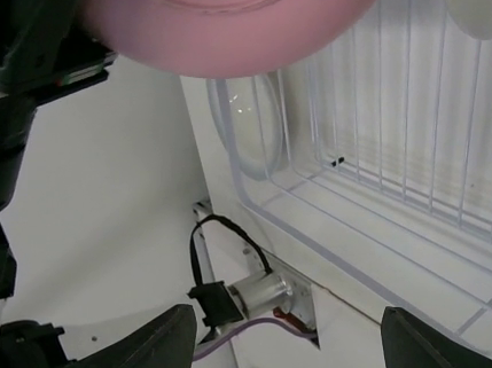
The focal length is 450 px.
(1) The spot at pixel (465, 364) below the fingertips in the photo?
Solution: Yep.
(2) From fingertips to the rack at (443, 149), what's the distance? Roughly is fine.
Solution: Around 28 cm, I'd say.
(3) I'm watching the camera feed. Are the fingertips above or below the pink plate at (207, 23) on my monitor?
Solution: The fingertips appear below the pink plate at (207, 23) in the photo.
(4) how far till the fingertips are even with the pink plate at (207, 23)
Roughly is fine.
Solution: Around 10 cm forward.
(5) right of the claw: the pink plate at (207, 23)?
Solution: nope
